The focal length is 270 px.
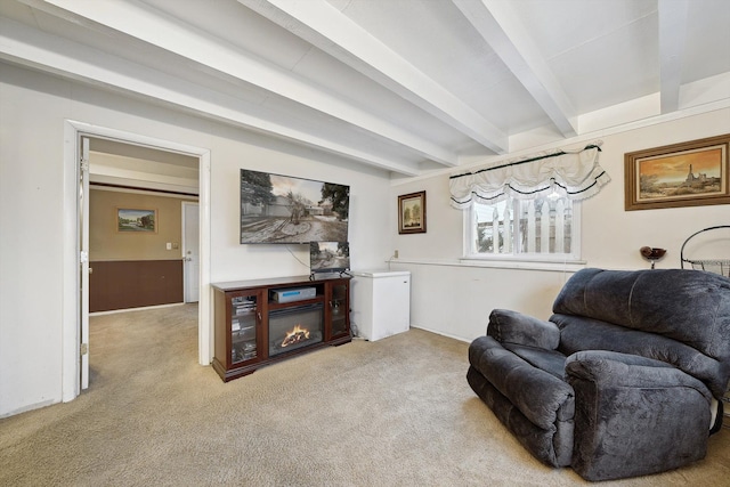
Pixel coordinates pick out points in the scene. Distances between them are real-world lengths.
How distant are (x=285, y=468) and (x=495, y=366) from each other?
1341 millimetres

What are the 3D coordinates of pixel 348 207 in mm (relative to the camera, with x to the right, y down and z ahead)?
(-211, -465, 3469)

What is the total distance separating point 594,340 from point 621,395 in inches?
26.1

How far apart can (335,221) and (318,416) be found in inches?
81.9

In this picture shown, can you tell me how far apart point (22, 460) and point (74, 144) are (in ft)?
6.63

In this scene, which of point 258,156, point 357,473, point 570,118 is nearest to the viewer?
point 357,473

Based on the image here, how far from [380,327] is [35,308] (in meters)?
2.96

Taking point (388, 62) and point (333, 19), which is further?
point (388, 62)

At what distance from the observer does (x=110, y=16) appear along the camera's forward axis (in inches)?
52.7

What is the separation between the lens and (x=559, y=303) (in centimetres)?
222

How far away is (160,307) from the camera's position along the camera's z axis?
481 centimetres

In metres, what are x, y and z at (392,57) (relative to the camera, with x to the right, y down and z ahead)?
(0.18, -1.20, 1.75)

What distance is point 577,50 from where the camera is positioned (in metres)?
1.76

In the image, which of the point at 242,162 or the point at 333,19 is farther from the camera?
the point at 242,162

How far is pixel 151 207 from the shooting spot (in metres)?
4.88

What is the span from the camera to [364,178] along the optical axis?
4.03m

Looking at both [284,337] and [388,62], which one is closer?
[388,62]

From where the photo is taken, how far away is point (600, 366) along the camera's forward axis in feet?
4.34

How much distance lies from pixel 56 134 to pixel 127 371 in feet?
6.57

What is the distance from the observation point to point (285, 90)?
6.37ft

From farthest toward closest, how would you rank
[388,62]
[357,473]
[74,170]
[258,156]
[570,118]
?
[258,156] > [570,118] > [74,170] > [388,62] > [357,473]

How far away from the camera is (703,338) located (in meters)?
1.45

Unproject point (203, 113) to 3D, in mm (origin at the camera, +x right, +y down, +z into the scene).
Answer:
(-1291, -1040, 2180)
